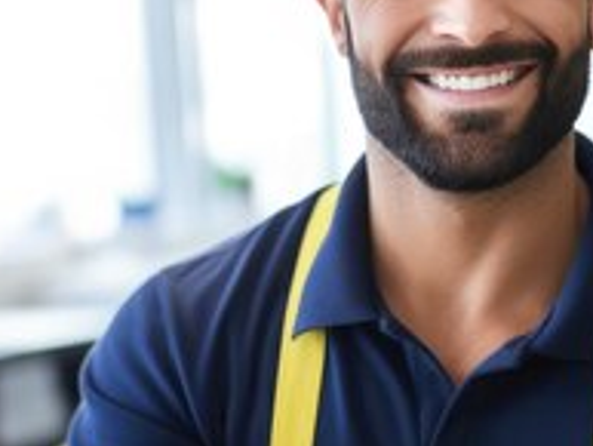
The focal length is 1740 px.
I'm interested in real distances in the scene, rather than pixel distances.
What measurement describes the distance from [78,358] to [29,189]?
1.24 m

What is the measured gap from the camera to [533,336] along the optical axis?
1315 mm

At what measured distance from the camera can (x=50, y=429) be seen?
4.28 metres

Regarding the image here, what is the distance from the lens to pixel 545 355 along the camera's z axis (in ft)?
4.30

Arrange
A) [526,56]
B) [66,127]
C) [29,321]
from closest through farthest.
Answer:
[526,56], [29,321], [66,127]

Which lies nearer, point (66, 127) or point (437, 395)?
point (437, 395)

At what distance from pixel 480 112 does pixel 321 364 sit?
0.25 m

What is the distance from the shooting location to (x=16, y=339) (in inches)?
165

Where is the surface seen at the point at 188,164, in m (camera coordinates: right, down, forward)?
(-0.37, -0.21, 6.16)

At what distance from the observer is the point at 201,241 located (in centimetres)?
599

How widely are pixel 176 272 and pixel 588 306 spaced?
1.19 ft

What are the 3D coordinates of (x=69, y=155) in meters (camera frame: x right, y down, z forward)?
(-0.73, -0.22, 5.68)

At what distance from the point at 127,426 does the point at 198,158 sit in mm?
4808

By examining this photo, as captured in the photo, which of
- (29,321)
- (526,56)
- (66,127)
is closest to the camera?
(526,56)

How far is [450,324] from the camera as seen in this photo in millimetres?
1382

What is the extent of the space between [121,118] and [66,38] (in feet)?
1.23

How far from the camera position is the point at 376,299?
54.3 inches

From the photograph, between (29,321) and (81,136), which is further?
(81,136)

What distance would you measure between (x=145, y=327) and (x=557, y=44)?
0.41 m

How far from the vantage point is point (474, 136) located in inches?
50.1

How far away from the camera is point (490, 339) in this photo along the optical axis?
136cm

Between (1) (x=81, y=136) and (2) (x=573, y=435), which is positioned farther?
(1) (x=81, y=136)

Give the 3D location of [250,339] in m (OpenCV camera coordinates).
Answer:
(-0.04, 0.09, 1.41)
